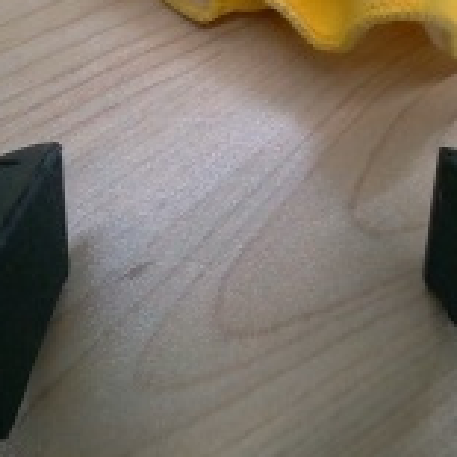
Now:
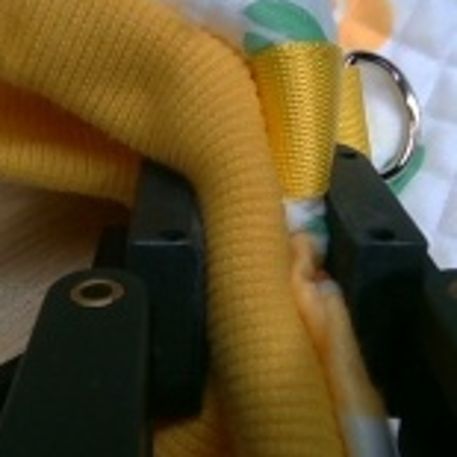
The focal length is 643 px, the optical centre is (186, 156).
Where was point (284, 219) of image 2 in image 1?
out of view
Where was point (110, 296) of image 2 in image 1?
on the gripper
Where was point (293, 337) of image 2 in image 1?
out of view
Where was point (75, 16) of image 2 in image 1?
out of view
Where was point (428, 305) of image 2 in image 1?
on the gripper
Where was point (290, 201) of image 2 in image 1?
out of view
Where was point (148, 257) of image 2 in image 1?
on the gripper
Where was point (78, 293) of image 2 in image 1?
on the gripper
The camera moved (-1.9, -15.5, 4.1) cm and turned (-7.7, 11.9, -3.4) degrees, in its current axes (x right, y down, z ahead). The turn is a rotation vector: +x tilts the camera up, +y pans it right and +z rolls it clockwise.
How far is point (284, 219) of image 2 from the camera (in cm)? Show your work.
Same point in image 1: out of view, so can't triangulate
Estimated depth ≈ 8.3 cm
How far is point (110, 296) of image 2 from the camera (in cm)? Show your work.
Same point in image 1: it moves with the camera, so can't triangulate
Estimated depth ≈ 7.0 cm
